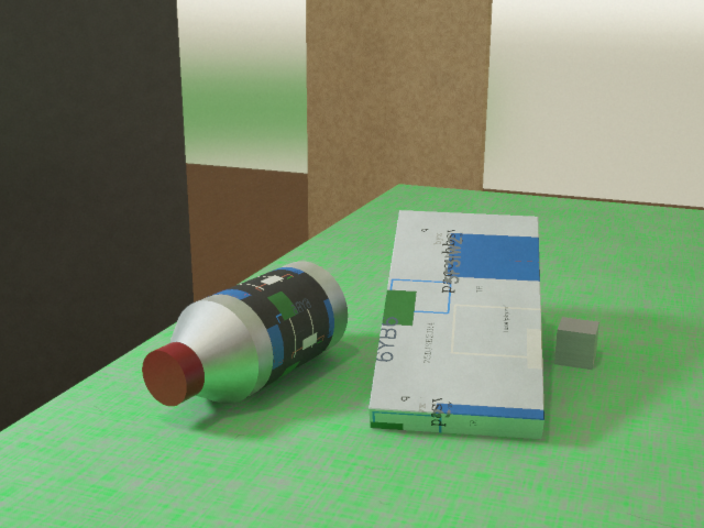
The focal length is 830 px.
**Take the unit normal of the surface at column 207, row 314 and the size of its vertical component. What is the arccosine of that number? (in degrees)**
Roughly 34 degrees

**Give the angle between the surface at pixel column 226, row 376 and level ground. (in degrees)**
Roughly 81 degrees

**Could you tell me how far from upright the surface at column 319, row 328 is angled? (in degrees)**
Roughly 3 degrees

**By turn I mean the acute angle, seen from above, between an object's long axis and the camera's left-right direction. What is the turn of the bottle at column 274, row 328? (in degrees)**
Roughly 57 degrees

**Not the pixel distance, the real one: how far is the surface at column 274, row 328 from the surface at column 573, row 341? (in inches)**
Roughly 7 in

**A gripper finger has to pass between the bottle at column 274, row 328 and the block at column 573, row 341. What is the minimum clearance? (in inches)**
Roughly 5 in

